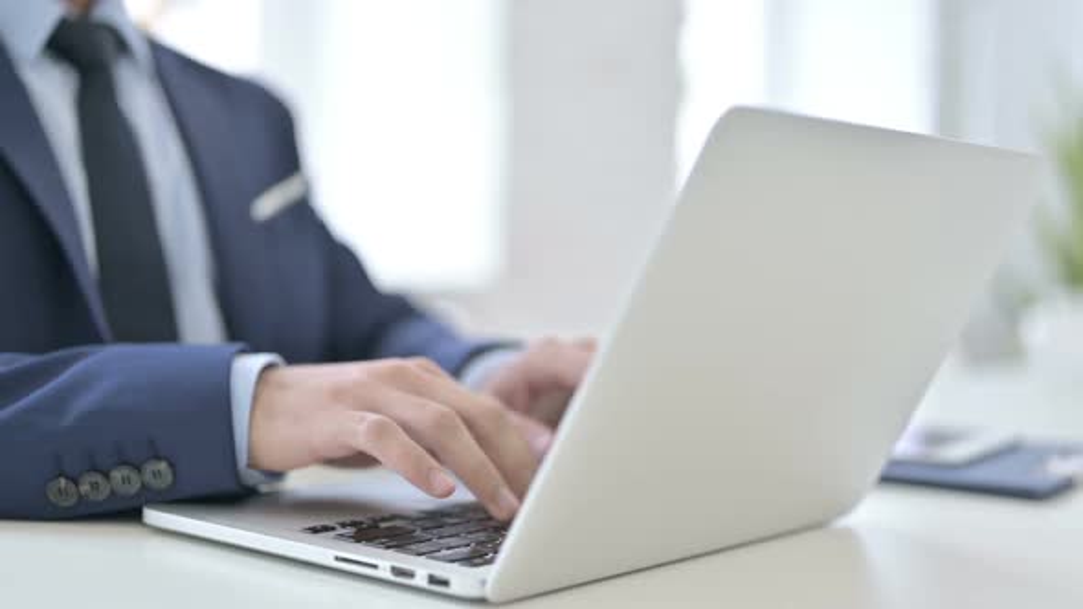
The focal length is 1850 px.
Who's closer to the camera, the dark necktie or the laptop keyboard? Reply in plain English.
In the depth comparison of the dark necktie and the laptop keyboard, the closer one is the laptop keyboard.
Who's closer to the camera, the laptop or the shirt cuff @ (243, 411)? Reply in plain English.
In the depth comparison of the laptop and the shirt cuff @ (243, 411), the closer one is the laptop.
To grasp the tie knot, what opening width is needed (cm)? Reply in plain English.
To fit around the tie knot, the fingers should spread 4.8 centimeters.
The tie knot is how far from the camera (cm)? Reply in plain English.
Measured from the camera, the tie knot is 131.6 centimeters away.
